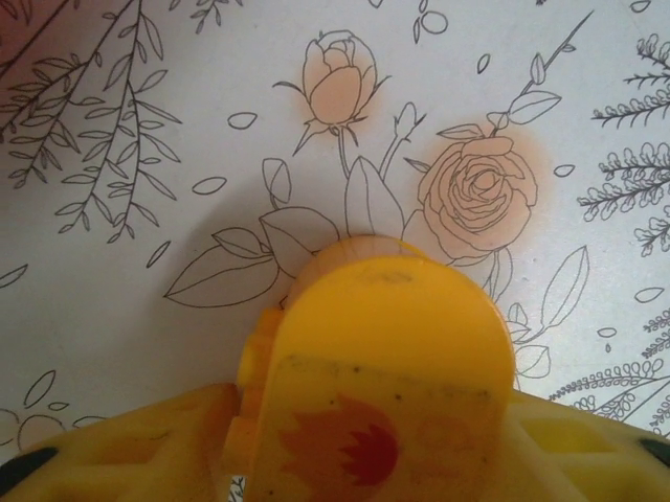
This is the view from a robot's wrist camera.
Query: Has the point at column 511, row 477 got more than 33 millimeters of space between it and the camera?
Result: yes
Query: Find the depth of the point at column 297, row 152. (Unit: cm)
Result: 8.8
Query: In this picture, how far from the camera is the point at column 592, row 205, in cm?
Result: 9.3
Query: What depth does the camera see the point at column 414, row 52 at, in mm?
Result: 86
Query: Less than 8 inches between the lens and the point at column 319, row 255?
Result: yes
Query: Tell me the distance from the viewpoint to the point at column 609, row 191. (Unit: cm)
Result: 9.2
